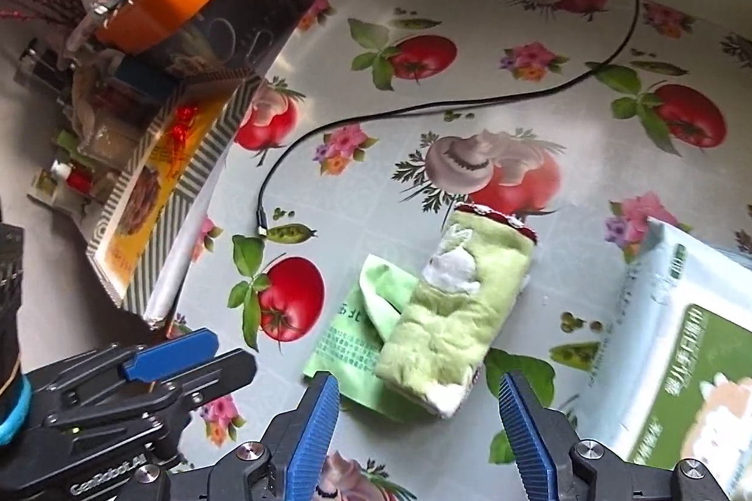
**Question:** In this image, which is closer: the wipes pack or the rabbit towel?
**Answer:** The wipes pack is closer.

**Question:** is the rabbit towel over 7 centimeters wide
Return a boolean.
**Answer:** false

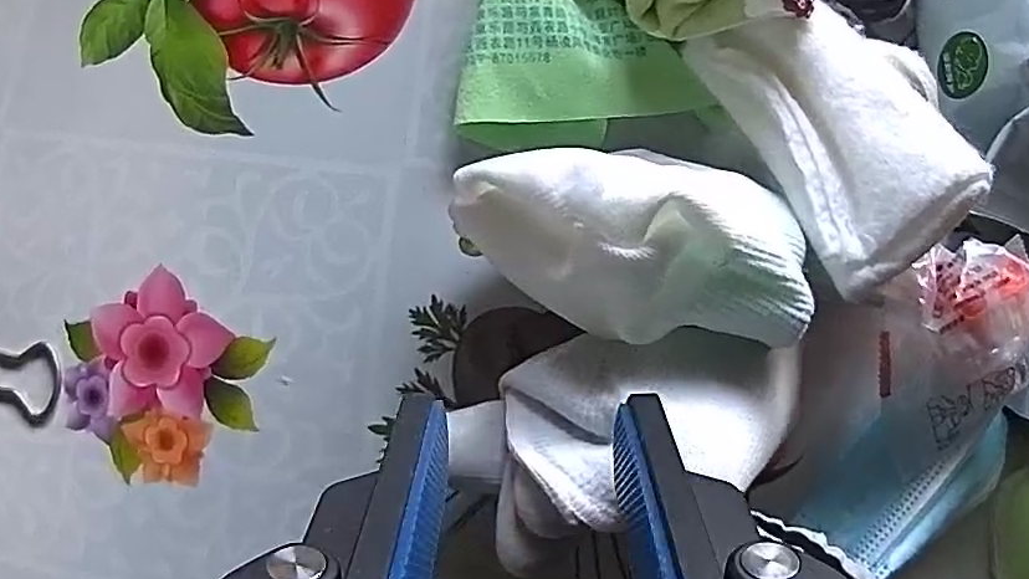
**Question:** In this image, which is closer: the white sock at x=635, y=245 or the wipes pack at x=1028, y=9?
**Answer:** The white sock is closer.

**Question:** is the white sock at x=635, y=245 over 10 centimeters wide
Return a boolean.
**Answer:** false

